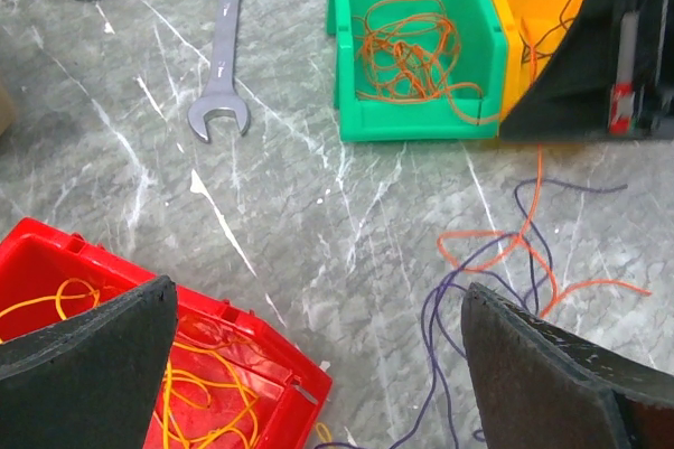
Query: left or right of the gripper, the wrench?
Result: Left.
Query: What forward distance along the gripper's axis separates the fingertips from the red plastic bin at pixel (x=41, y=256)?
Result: 67 millimeters.
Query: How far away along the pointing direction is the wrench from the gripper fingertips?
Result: 247 millimeters.
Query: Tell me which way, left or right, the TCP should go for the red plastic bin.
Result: Left.
